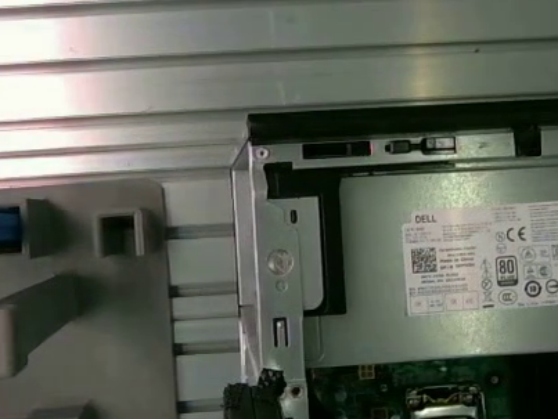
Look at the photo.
1. Which one is closer up, the surface at (71, 91) or the surface at (272, 209)?
[a] the surface at (71, 91)
[b] the surface at (272, 209)
b
2. Which one is closer up, the surface at (107, 361) or the surface at (321, 203)?
[a] the surface at (107, 361)
[b] the surface at (321, 203)
b
3. Which one is closer up, the surface at (191, 403) or the surface at (464, 347)?
[a] the surface at (191, 403)
[b] the surface at (464, 347)
b
